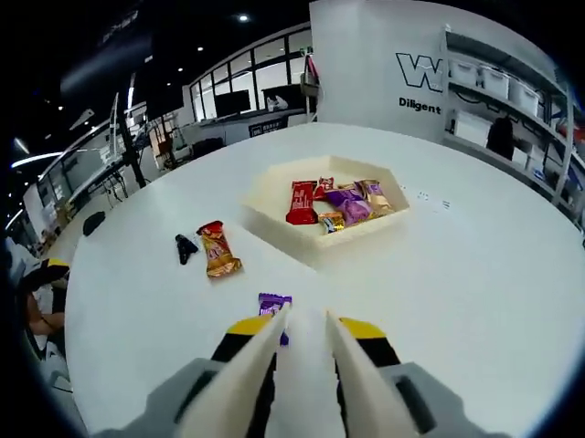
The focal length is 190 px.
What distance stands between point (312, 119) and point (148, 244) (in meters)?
2.612

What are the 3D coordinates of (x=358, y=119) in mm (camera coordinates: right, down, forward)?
(722, -1447, 2141)

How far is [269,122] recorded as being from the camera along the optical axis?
1.919 meters

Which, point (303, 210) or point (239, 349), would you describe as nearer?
point (239, 349)

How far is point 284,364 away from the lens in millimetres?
110

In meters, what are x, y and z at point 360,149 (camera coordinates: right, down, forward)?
(0.155, -0.221, 0.472)

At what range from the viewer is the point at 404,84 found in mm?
1553

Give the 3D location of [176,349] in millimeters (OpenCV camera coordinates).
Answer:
(-105, 100, 111)

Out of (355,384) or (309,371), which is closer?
(355,384)

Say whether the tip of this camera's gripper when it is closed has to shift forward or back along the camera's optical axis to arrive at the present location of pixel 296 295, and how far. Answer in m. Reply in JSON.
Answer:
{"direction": "forward", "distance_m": 0.028}

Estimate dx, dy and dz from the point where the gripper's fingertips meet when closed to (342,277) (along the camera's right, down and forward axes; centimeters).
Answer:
(2.4, -1.3, 4.0)

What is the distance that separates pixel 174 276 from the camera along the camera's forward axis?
0.175 meters

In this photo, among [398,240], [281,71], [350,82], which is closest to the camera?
[398,240]

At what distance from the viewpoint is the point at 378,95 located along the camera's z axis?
183.0cm

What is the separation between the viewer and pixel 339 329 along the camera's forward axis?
0.087 meters

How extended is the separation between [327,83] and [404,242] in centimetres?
254.9

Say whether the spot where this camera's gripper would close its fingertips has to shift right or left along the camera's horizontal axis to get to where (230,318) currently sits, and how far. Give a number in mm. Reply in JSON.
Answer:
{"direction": "left", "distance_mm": 72}

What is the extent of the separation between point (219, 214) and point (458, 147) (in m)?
2.189

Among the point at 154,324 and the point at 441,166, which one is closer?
the point at 154,324

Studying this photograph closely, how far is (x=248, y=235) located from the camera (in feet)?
0.724

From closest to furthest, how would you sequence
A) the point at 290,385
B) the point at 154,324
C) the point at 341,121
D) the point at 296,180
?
the point at 290,385, the point at 154,324, the point at 296,180, the point at 341,121

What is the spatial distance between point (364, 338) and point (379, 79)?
265.4 centimetres

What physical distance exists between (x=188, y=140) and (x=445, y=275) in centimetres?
485.2

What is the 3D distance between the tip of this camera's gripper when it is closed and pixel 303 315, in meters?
0.021

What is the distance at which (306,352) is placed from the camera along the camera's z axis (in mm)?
117

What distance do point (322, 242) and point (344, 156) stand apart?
32.9 cm

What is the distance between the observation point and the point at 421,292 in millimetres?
144
